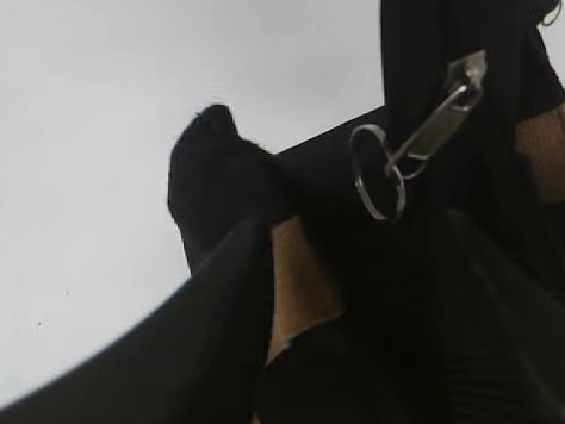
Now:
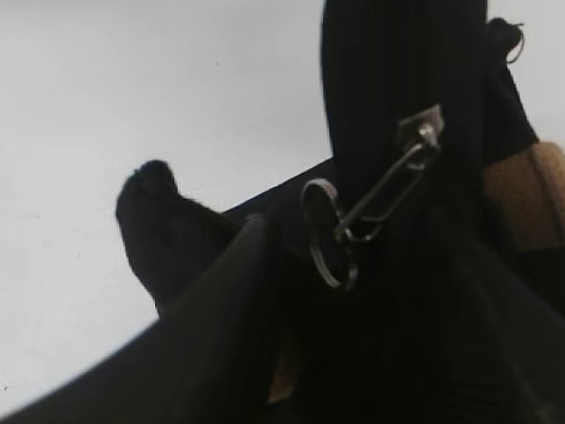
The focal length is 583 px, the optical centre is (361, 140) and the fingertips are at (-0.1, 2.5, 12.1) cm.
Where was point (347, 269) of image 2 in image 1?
[395, 201]
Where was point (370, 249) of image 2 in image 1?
[414, 186]
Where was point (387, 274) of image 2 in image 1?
[425, 212]
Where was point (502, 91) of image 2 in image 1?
[538, 49]
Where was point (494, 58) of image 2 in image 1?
[532, 19]
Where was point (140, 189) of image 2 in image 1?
[206, 131]
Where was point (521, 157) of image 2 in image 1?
[550, 115]
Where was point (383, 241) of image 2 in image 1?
[423, 181]
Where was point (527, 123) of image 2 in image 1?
[558, 83]
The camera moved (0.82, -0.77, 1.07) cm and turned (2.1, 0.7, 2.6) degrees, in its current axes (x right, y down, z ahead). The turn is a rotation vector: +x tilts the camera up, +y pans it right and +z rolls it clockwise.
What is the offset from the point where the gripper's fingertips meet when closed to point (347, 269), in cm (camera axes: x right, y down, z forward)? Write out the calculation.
Match in image 1: (395, 201)
Lens distortion: small
With the camera's turn undone = (395, 201) rotated by (-2.1, -0.7, -2.6) degrees = (391, 221)
Disparity in y = 221 - 269 = -48 px
Pixels from centre = 221 - 140 = 81 px
Depth = (focal length × move down - pixels from centre × move ahead) / disparity = (583 × (-0.77) - 81 × 1.07) / (-48) = (-448.91 - 86.67) / (-48) = -535.58 / (-48) = 11.2 cm
Right of the camera = (x - centre x) × depth / focal length = (347 - 361) × 11.2 / 583 = -0.3 cm
Down from the camera = (y - centre y) × depth / focal length = (269 - 140) × 11.2 / 583 = 2.5 cm
From the fingertips = (right, down, depth) - fingertips = (-0.3, 2.5, 11.2) - (-0.1, 2.5, 12.1) = (-0.2, 0.0, -0.9) cm
Between the fingers? yes
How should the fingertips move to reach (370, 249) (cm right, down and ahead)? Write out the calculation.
Match in image 1: (414, 186)
Lens distortion: small
With the camera's turn undone = (414, 186) rotated by (-2.1, -0.7, -2.6) degrees = (410, 205)
Disparity in y = 205 - 249 = -44 px
Pixels from centre = 205 - 140 = 65 px
Depth = (focal length × move down - pixels from centre × move ahead) / disparity = (583 × (-0.77) - 65 × 1.07) / (-44) = (-448.91 - 69.55) / (-44) = -518.46 / (-44) = 11.8 cm
Right of the camera = (x - centre x) × depth / focal length = (370 - 361) × 11.8 / 583 = 0.2 cm
Down from the camera = (y - centre y) × depth / focal length = (249 - 140) × 11.8 / 583 = 2.2 cm
From the fingertips = (right, down, depth) - fingertips = (0.2, 2.2, 11.8) - (-0.1, 2.5, 12.1) = (0.3, -0.3, -0.3) cm
Between the fingers? yes
